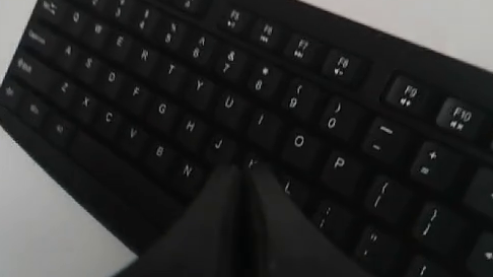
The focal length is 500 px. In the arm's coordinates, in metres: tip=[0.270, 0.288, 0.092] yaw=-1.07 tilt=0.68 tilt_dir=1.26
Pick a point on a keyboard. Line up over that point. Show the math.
Keyboard: pixel (158, 70)
Where the gripper would land: (342, 197)
Gap right in the image ≈ -0.095 m
Gap up in the image ≈ 0.055 m
Image right, in the arm's axes = (cos(yaw), sin(yaw)) = (cos(-1.07), sin(-1.07)) = (0.480, -0.877)
Image up, in the arm's axes = (-sin(yaw), cos(yaw)) = (0.877, 0.480)
Move = gap right · image right + gap up · image up = -0.095 · (0.480, -0.877) + 0.055 · (0.877, 0.480) = (0.003, 0.110) m
Target = tip + move = (0.270, 0.288) + (0.003, 0.110) = (0.273, 0.398) m
Distance to move = √(0.003² + 0.110²) = 0.110 m
Lined up before moving (within 0.02 m)? 0.110 ≥ 0.02, so no
